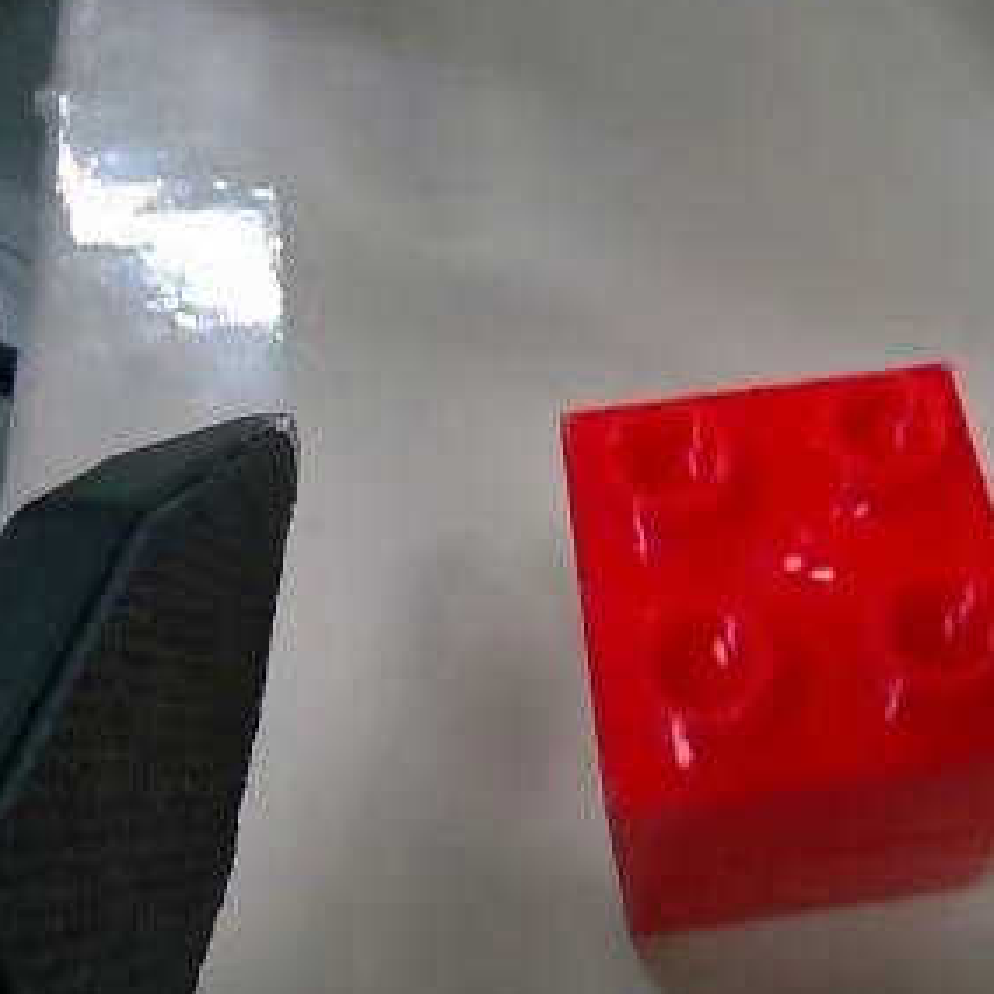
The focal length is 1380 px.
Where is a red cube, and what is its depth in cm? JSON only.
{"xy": [820, 684], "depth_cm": 10.1}
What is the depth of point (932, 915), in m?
0.122
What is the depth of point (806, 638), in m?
0.103
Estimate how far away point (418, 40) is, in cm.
20.0
